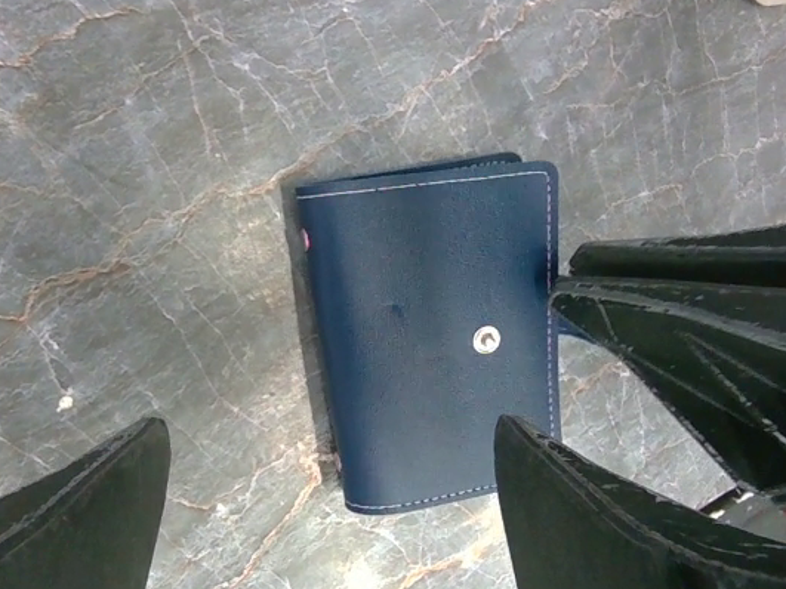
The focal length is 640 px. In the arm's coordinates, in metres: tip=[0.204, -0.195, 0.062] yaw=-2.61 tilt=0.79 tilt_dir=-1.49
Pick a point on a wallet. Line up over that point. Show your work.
Wallet: pixel (430, 236)
Where the gripper would land: (259, 382)
Offset right in the picture: about 0.047 m
Offset up in the picture: about 0.044 m
Picture right, in the arm's axes = (cos(yaw), sin(yaw)) = (cos(-2.61), sin(-2.61)) = (-0.862, -0.507)
Picture up, in the arm's axes = (-sin(yaw), cos(yaw)) = (0.507, -0.862)
Move = offset right * picture right + offset up * picture up = 0.047 * (-0.862, -0.507) + 0.044 * (0.507, -0.862) = (-0.018, -0.062) m
New position = tip + move = (0.204, -0.195) + (-0.018, -0.062) = (0.186, -0.257) m
Length of the move = sqrt((-0.018)^2 + (-0.062)^2) = 0.065 m
Lined up already (within 0.02 m)? 0.065 >= 0.02, so no
